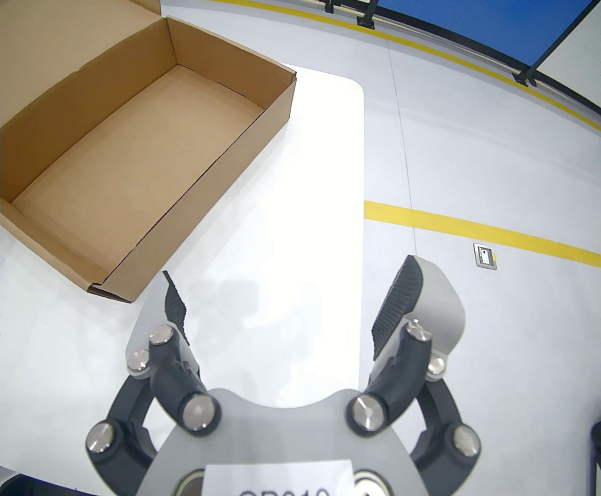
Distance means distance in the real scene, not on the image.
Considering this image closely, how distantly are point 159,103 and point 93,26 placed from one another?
11.0 cm

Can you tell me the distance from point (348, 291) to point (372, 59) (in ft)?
5.46

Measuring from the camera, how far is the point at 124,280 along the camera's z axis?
0.18 metres

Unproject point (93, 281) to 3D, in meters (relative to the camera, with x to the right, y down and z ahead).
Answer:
(-0.155, 0.028, 0.172)

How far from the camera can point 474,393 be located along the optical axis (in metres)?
0.78

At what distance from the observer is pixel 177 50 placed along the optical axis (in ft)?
1.02

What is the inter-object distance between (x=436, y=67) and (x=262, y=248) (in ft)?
6.25

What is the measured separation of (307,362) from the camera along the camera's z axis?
0.21 metres

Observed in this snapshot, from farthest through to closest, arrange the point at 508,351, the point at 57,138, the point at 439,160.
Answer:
1. the point at 439,160
2. the point at 508,351
3. the point at 57,138

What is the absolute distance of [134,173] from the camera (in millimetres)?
258

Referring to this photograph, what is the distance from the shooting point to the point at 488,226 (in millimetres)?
1045

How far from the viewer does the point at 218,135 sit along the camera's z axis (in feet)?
0.94

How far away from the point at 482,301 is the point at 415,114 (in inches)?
39.67

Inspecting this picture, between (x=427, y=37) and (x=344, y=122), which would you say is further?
(x=427, y=37)

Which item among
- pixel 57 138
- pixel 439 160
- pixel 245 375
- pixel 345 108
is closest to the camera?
pixel 245 375

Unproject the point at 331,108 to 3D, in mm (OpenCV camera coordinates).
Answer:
(60, -212, 343)

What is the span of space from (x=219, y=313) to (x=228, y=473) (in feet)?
0.61

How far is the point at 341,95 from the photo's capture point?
1.165ft

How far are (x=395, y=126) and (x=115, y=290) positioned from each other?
4.436 ft

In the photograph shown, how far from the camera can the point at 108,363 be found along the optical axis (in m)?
0.19

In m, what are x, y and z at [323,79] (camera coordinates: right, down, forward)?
(0.052, -0.276, 0.364)

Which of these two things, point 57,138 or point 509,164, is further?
point 509,164

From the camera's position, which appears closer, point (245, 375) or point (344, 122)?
point (245, 375)
